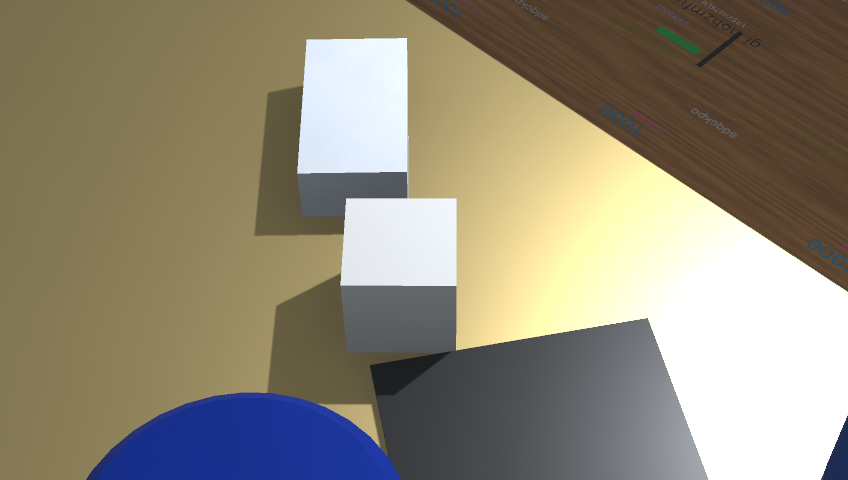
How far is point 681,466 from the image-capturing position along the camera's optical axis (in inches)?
16.10

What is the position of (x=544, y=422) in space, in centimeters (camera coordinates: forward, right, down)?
(41.9, 3.7, 5.7)

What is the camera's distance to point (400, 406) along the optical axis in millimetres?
424

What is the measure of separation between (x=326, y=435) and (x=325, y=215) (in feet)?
0.63

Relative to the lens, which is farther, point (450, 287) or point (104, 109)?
point (104, 109)

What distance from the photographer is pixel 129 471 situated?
28.8 centimetres

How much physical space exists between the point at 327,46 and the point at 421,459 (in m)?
0.17

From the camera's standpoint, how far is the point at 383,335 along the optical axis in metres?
0.43

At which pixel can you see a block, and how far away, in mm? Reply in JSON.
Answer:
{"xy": [353, 123], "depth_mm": 476}

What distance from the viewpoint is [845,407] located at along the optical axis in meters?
0.42

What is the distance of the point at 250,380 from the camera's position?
0.43m

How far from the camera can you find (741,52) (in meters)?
1.49

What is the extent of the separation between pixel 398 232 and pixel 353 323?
0.03 meters

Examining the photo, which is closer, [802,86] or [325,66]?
[325,66]

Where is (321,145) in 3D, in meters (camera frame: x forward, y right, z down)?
(0.469, -0.036, -0.033)

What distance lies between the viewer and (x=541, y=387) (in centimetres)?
42.8

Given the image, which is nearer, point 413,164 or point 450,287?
point 450,287

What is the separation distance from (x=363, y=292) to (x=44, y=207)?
0.450 feet
